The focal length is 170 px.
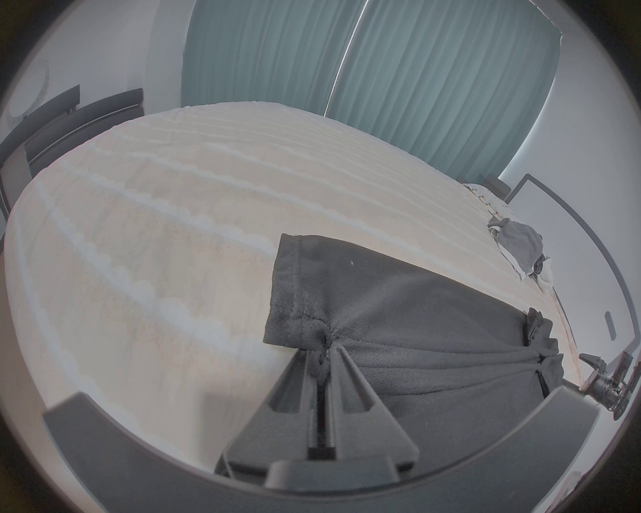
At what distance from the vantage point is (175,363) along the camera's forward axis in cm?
6.7

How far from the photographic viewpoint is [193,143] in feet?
0.724

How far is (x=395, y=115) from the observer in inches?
42.62

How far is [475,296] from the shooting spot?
17.2cm

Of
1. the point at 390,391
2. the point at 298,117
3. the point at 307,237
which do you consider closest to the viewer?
the point at 390,391

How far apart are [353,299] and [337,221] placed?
0.096m

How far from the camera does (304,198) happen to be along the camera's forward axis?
0.200 m

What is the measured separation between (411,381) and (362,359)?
41mm

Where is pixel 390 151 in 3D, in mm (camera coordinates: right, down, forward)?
(325, -483, 688)

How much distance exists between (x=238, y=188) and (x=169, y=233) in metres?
0.091

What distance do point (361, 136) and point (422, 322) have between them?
89.1 centimetres

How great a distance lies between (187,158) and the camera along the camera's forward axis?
19.1cm

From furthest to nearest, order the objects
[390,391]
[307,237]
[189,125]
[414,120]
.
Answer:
[414,120]
[189,125]
[307,237]
[390,391]

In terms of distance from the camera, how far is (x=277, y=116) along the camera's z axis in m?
0.536

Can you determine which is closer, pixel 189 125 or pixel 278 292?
pixel 278 292

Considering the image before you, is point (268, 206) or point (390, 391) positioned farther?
point (268, 206)

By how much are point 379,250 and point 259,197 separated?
0.142 m

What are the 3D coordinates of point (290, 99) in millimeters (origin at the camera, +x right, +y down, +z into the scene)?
(-254, -1338, 1148)

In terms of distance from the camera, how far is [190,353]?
74mm

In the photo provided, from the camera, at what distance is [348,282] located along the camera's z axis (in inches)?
5.16

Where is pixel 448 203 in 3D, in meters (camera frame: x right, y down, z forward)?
(0.394, -0.162, 0.442)

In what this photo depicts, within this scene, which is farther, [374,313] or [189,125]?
[189,125]

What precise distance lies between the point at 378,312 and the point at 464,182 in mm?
1829
